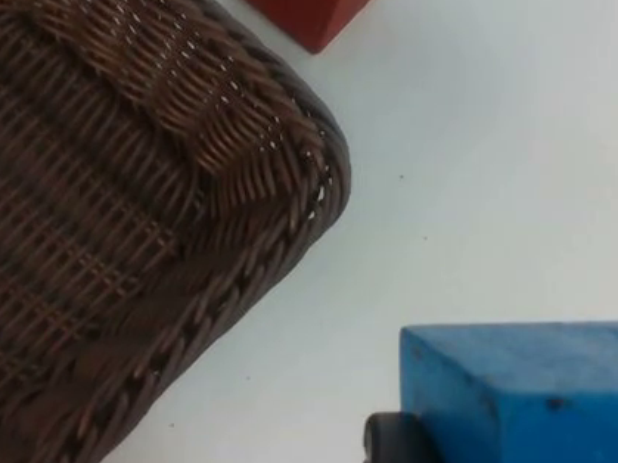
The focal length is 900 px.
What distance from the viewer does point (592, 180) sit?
394 millimetres

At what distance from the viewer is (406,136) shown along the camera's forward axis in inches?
15.14

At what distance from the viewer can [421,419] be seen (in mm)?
112

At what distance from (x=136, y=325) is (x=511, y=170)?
0.590ft

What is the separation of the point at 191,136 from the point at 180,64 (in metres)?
0.029

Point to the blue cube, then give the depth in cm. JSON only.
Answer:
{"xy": [574, 434], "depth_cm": 8.4}

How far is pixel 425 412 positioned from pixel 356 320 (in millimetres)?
239

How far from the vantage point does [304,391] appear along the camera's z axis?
1.102 feet

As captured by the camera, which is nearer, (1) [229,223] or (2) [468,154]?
(1) [229,223]

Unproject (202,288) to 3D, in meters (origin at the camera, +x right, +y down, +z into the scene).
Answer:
(-0.033, 0.018, 0.280)

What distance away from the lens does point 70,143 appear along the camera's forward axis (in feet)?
1.111

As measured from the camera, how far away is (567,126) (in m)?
0.402

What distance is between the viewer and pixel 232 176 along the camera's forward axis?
33.2cm

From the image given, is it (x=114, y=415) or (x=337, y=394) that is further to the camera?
(x=337, y=394)

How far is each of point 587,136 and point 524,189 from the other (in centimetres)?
4.2

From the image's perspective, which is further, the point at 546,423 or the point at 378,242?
the point at 378,242

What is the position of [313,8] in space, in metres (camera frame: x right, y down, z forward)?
(0.002, -0.090, 0.365)

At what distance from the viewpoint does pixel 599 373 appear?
92 millimetres
